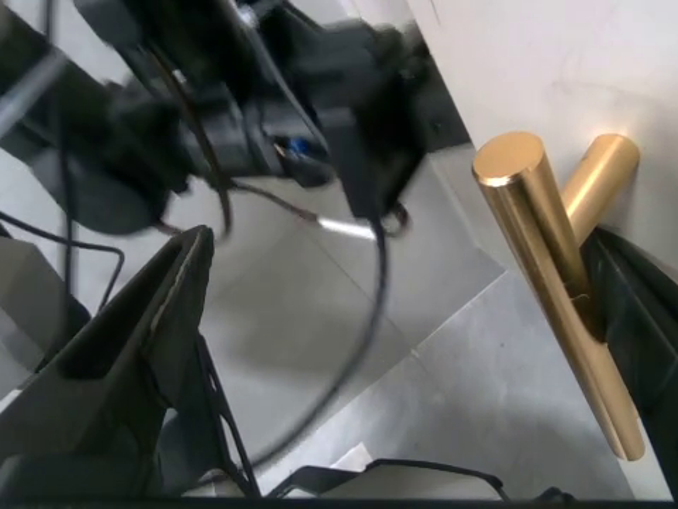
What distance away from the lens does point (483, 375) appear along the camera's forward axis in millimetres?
801

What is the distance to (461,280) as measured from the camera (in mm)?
817

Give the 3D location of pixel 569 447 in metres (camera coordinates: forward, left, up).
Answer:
(0.664, -0.342, -0.286)

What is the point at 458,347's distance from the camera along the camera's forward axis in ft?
2.832

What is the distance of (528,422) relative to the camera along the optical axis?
0.715m

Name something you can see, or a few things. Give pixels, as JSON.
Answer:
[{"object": "door handle", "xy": [552, 283]}]

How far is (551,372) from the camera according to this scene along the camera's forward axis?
2.398 feet

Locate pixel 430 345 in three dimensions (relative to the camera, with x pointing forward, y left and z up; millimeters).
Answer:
(900, -180, -179)

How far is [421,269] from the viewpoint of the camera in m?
0.761

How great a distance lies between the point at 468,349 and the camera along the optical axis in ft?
2.781

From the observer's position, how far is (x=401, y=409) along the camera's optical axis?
881 millimetres
